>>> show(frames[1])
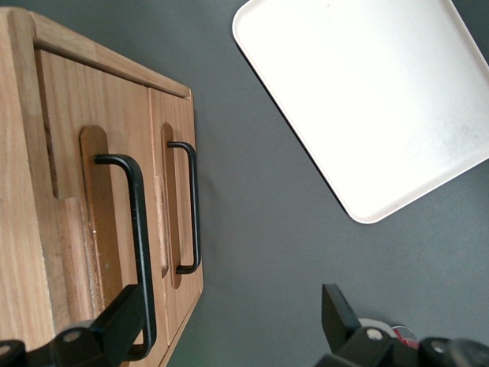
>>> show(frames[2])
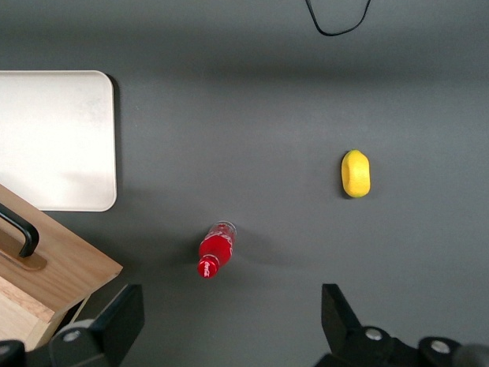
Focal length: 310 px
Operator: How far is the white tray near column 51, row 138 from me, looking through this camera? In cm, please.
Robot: 59.6
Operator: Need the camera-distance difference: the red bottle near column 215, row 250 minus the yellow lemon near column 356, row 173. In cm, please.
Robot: -7.1
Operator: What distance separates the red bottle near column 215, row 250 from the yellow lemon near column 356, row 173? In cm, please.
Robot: 27.4
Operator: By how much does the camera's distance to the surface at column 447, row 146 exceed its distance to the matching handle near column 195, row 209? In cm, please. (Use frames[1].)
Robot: 6.9
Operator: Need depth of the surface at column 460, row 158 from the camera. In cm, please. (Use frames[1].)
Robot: 44.9
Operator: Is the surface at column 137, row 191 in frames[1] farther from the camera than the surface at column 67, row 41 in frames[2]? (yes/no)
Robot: No.
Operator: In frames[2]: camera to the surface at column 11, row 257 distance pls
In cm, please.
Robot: 32.4
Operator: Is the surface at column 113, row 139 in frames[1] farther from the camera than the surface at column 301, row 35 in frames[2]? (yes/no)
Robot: No.
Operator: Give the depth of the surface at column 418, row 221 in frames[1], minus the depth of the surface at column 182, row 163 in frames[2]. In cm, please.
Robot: -11.6
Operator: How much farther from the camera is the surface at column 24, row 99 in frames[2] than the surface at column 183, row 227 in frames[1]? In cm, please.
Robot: 18.3
